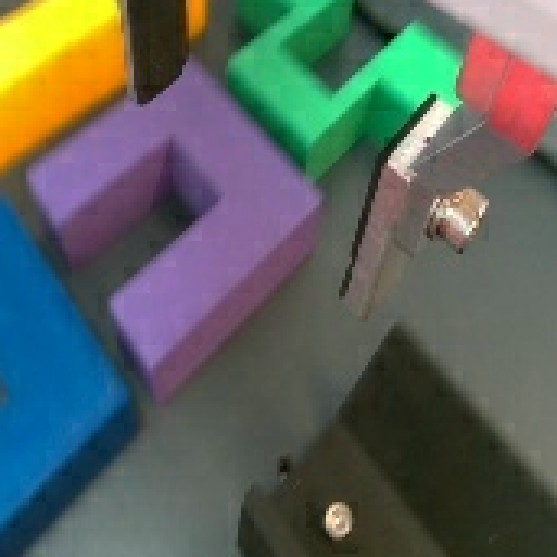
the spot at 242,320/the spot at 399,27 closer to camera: the spot at 242,320
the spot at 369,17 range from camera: 34.3 centimetres
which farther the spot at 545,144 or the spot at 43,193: the spot at 545,144
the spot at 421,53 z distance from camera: 28.9 centimetres
